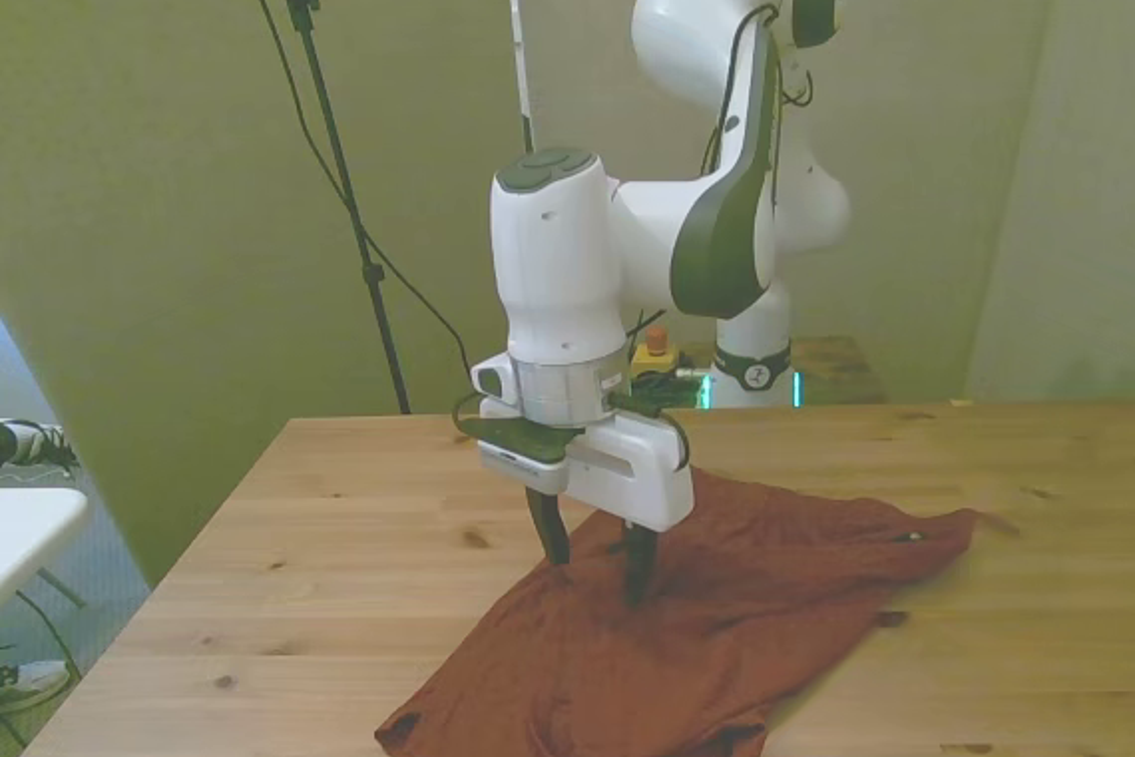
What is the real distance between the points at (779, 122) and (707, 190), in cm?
12.9
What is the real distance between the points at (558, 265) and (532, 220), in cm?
3.2
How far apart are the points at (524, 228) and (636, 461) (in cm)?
17.3
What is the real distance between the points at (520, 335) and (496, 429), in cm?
13.1
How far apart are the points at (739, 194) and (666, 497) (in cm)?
21.6
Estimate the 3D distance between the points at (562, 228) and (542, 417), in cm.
13.6
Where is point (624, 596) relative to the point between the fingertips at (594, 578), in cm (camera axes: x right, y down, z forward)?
2.7, 0.9, -3.9
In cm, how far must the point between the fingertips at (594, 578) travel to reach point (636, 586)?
5.1
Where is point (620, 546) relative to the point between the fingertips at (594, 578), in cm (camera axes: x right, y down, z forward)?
2.4, -3.4, -6.4
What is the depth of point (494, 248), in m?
0.523
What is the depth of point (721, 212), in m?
0.535
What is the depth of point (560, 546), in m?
0.702
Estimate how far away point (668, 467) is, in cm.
55.2
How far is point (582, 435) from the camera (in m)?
0.581
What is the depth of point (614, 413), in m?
0.570
